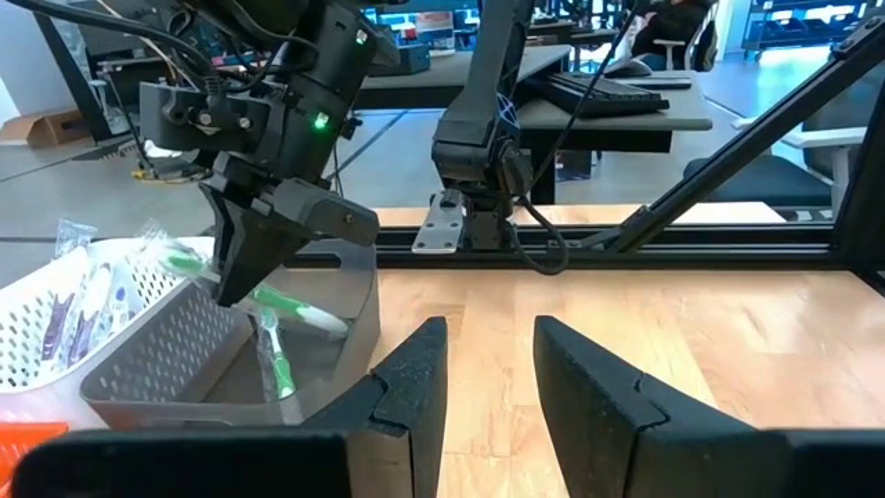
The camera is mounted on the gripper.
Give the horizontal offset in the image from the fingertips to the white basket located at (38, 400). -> 24.3 cm left
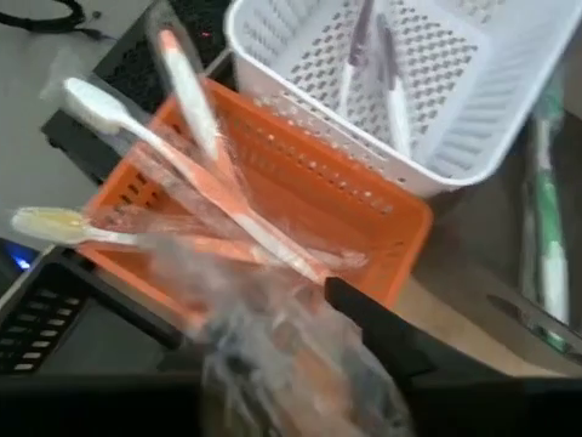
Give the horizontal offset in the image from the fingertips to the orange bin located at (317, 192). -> 2.6 cm right
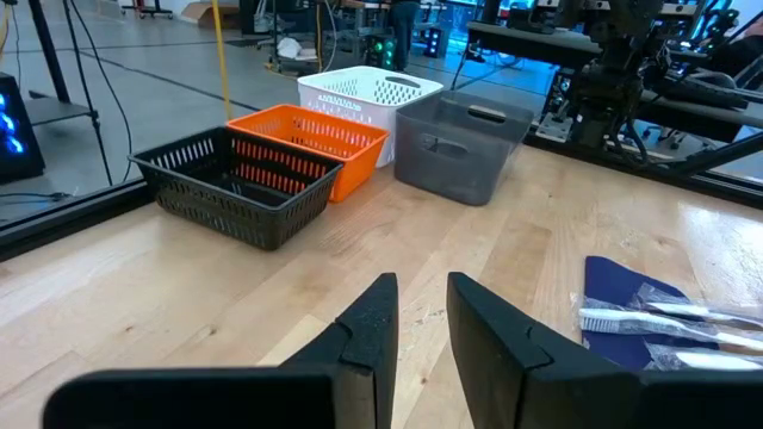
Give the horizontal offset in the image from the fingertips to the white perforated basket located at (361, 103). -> 3.8 cm left
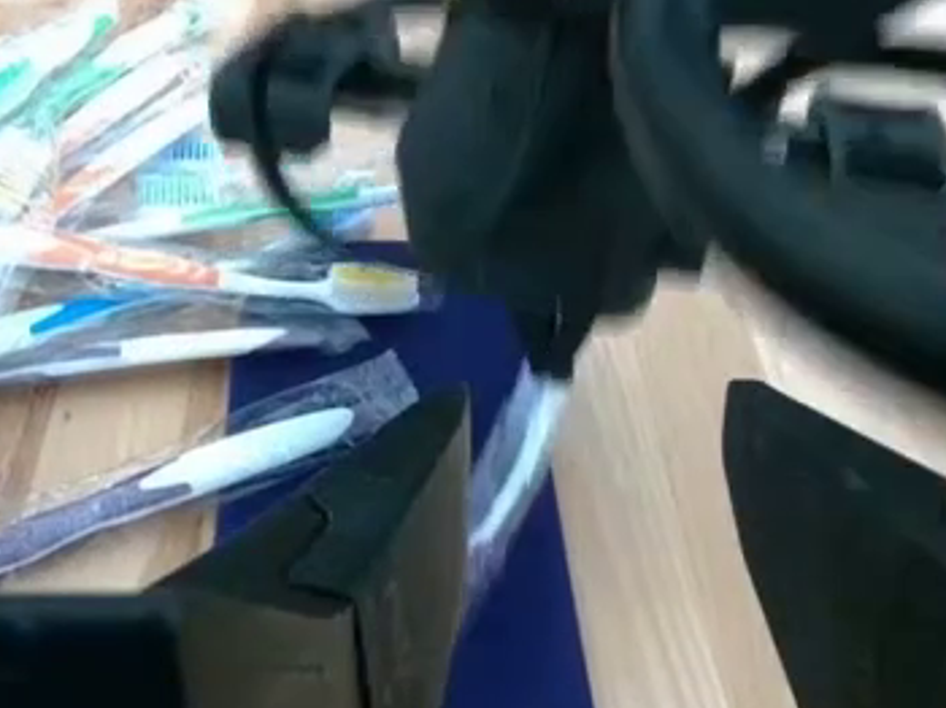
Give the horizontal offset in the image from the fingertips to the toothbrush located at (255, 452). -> 8.3 cm left
